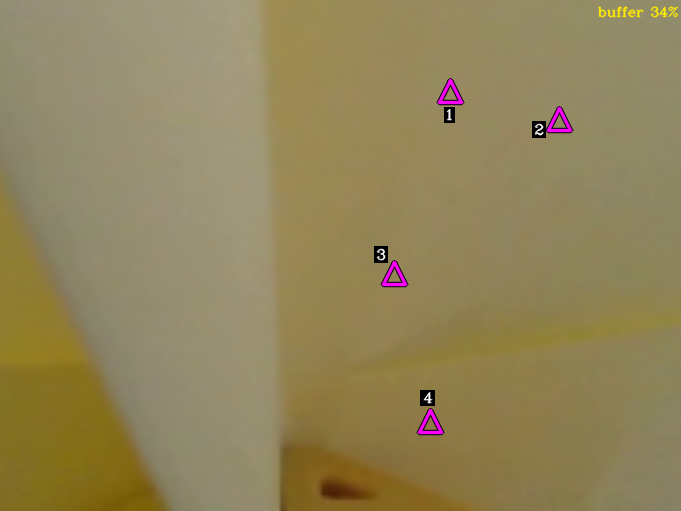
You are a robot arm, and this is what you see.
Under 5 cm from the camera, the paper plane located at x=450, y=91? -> No
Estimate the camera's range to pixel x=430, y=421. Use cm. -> About 9.2 cm
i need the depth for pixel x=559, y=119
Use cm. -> About 8.2 cm
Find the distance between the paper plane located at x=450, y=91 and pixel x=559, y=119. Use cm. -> About 1.1 cm
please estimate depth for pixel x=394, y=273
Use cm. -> About 8.5 cm
